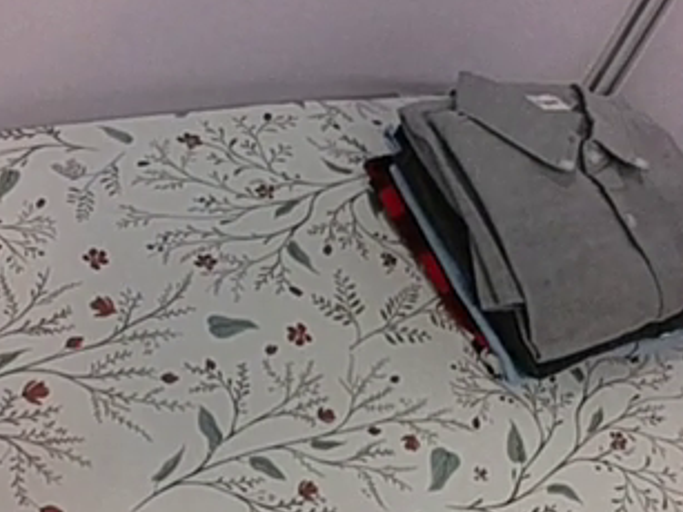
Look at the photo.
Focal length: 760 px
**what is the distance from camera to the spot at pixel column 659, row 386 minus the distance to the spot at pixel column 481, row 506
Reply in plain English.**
Close to 12.3 centimeters.

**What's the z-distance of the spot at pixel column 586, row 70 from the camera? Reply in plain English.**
Close to 87.0 centimeters.

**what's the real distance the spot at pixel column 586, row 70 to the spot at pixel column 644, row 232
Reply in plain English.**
Close to 41.6 centimeters.

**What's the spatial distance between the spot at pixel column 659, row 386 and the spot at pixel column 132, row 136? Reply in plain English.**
45.9 centimeters

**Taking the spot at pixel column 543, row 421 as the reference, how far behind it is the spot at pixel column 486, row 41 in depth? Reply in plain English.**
The spot at pixel column 486, row 41 sits 24.2 centimeters further back.

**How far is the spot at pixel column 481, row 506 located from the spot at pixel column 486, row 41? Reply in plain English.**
Just about 48.3 centimeters.

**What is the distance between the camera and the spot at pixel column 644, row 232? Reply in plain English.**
51.9 centimeters.

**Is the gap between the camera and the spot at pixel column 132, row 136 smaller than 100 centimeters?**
Yes.

